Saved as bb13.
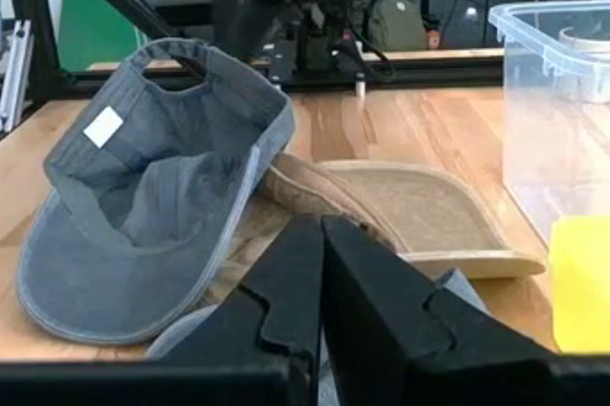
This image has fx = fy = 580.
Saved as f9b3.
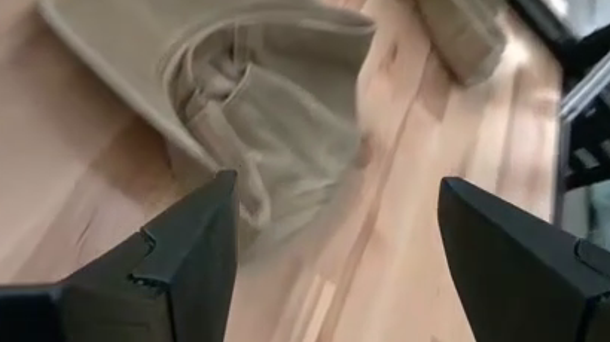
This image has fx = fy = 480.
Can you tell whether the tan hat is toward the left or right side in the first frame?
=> right
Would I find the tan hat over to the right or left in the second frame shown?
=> left
